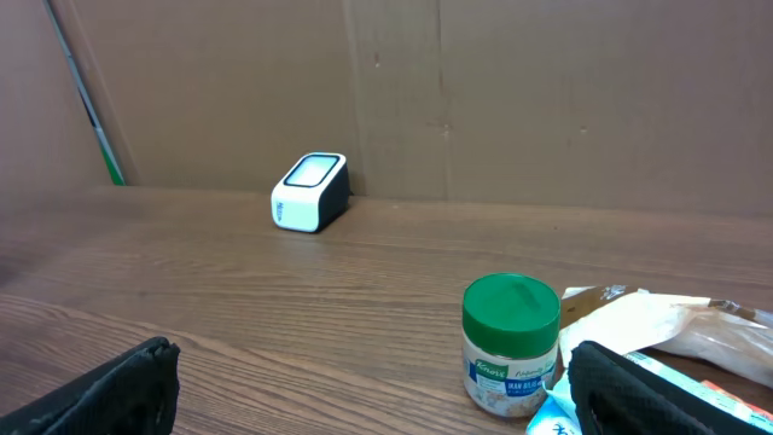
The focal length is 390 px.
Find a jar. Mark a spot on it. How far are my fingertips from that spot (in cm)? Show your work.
Where the fingertips would meet: pixel (382, 359), depth ≈ 9.5 cm
Jar: pixel (511, 306), depth ≈ 26.4 cm
Forward = object depth - fingertip depth = 26.4 - 9.5 = 16.9 cm
Right of the fingertips ≈ 8.7 cm
Down from the fingertips ≈ 2.6 cm
Straight-line distance = sqrt(forward^2 + right^2 + down^2) = sqrt(16.9^2 + 8.7^2 + 2.6^2) = 19.2 cm
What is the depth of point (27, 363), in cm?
38.9
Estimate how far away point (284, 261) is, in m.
0.52
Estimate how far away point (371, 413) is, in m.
0.30
